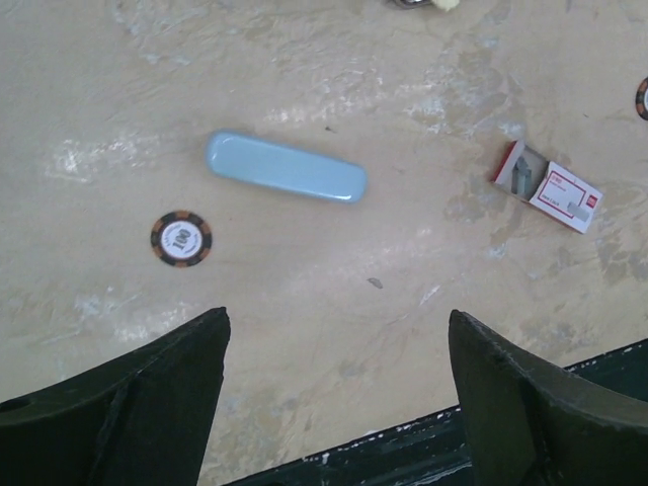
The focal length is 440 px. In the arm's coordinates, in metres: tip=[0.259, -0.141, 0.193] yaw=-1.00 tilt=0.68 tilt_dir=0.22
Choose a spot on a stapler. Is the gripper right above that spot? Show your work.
Stapler: at (286, 166)
Going straight down, the gripper lands at: (282, 229)
Error right in the image ~ -0.002 m
Error up in the image ~ 0.047 m
Image right, in the arm's axes = (cos(yaw), sin(yaw)) = (cos(-1.00), sin(-1.00)) = (0.540, -0.841)
Image up, in the arm's axes = (-sin(yaw), cos(yaw)) = (0.841, 0.540)
Move = error right * image right + error up * image up = -0.002 * (0.540, -0.841) + 0.047 * (0.841, 0.540) = (0.038, 0.027) m
Goal = tip + move = (0.259, -0.141) + (0.038, 0.027) = (0.297, -0.114) m
Length of the move = sqrt(0.038**2 + 0.027**2) = 0.047 m
Lined up (within 0.02 m)? 0.047 >= 0.02, so no
